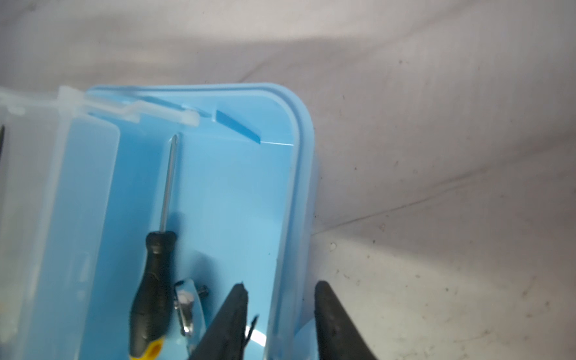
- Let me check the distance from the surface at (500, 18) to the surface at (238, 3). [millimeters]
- Straight line: 183 millimeters.
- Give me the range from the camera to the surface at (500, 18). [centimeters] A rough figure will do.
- The camera is 13 centimeters from the surface at (500, 18).
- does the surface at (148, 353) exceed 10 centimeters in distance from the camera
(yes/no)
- Yes.
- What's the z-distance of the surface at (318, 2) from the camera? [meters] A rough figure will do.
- About 0.16 meters from the camera.
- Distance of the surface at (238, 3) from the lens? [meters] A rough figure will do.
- About 0.18 meters.
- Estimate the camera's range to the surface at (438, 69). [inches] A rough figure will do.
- Around 5 inches.
